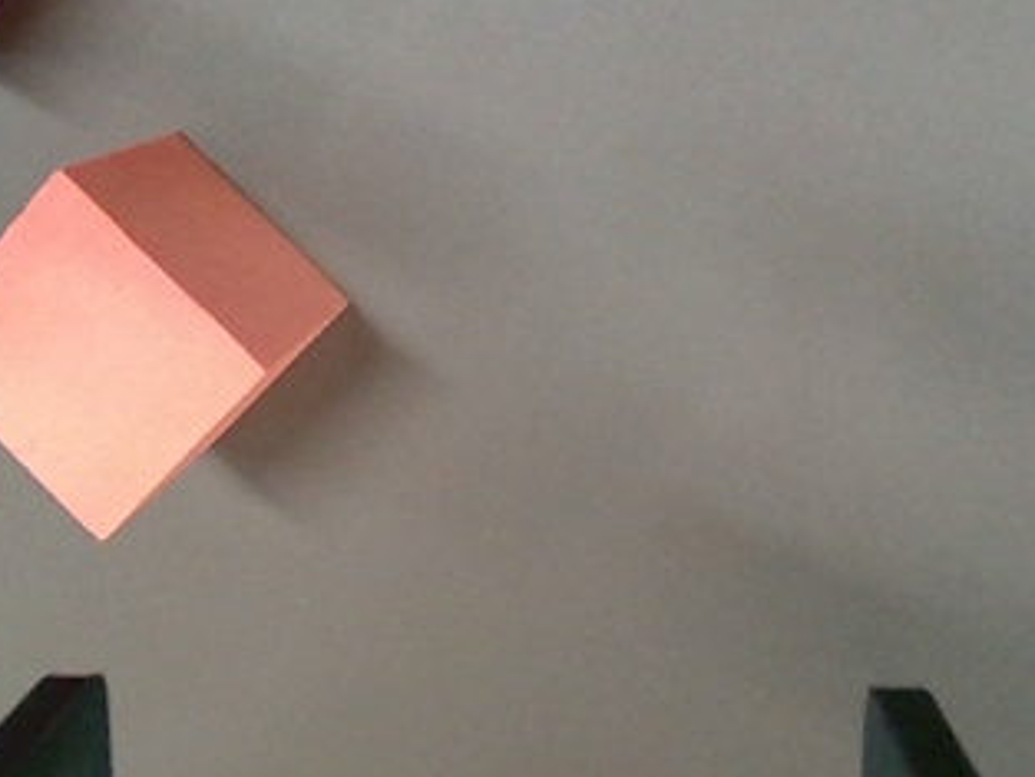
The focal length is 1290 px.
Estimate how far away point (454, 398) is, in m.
0.331
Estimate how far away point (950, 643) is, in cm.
32.6
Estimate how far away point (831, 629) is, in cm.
33.0
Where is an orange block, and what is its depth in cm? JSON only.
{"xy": [120, 338], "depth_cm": 27.5}
